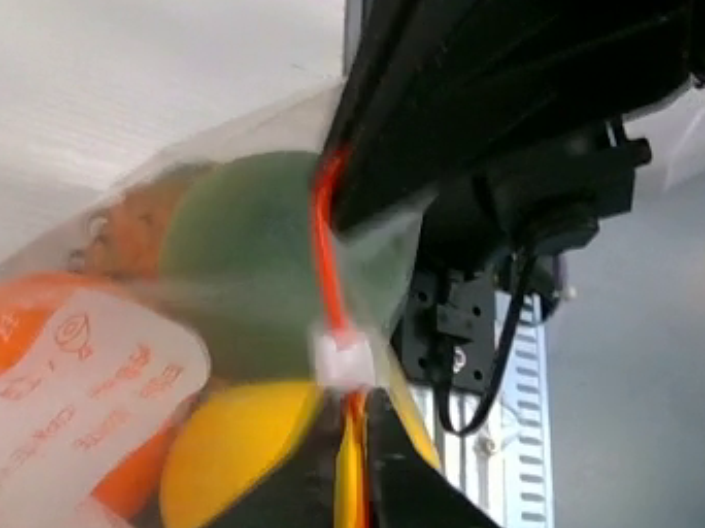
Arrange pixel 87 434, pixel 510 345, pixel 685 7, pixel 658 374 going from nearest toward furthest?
pixel 685 7 → pixel 87 434 → pixel 510 345 → pixel 658 374

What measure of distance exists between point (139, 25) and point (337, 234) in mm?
311

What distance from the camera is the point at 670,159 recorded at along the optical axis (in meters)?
0.367

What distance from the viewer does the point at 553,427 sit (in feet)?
1.633

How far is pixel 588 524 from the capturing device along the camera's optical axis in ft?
1.593

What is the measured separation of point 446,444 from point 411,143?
1.024 ft

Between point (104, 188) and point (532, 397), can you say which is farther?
point (532, 397)

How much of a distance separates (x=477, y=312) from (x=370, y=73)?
33.7 cm

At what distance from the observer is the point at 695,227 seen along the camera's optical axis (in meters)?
0.660

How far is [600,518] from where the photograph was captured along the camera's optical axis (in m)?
0.493

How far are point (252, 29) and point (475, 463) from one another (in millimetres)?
283

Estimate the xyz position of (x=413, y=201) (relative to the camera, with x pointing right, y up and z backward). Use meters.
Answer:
(0.013, 0.014, -0.178)

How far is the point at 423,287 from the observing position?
1.520 feet

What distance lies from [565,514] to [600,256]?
0.193m

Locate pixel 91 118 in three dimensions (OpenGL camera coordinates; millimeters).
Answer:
(-129, 72, -406)

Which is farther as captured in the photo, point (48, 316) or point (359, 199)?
point (48, 316)

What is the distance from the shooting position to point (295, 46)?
1.624ft

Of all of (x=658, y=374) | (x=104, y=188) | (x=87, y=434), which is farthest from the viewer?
(x=658, y=374)

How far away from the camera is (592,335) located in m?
0.548

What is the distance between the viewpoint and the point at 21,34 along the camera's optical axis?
1.316 feet

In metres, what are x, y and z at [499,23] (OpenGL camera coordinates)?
(0.027, 0.045, -0.152)

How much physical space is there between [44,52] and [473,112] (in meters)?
0.307

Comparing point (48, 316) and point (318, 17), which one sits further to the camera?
point (318, 17)
